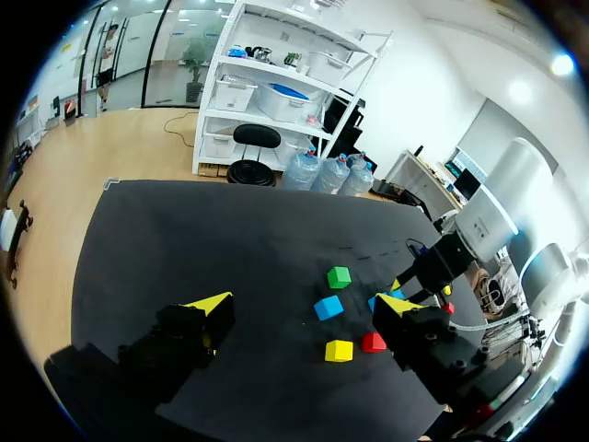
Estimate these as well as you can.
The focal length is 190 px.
Distance of the point at <356, 63> from the lens? Tell me briefly.
Answer:
The point at <356, 63> sits about 137 centimeters away.
Distance of the point at <327, 129> from the lens? Tell me briefly.
Answer:
The point at <327, 129> sits about 168 centimeters away.
Distance of the point at <348, 203> from the lens? Tell me briefly.
Answer:
The point at <348, 203> sits about 56 centimeters away.
